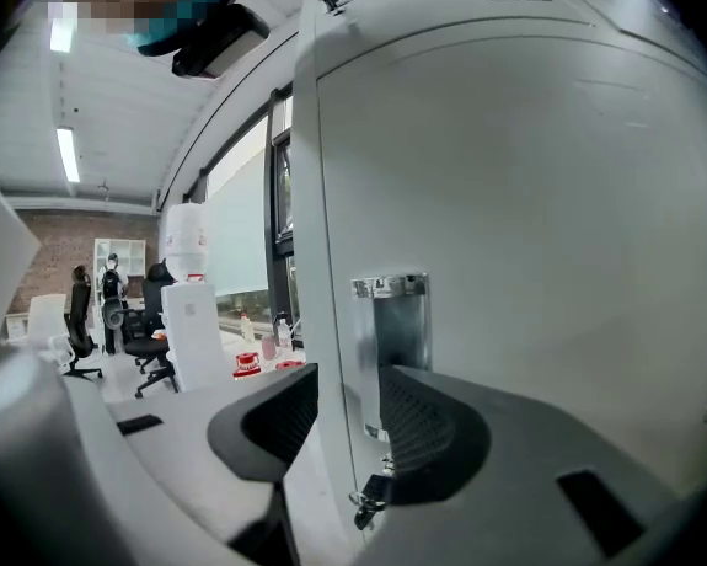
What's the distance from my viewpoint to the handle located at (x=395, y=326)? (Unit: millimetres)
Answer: Maybe 93mm.
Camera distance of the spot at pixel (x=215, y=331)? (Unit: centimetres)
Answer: The spot at pixel (x=215, y=331) sits about 88.8cm away.
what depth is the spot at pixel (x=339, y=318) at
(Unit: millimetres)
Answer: Depth: 109mm.
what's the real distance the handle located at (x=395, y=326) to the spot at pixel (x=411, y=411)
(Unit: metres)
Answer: Around 0.042m.
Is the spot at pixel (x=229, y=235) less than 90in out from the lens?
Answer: Yes
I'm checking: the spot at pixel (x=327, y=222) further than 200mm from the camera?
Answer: No
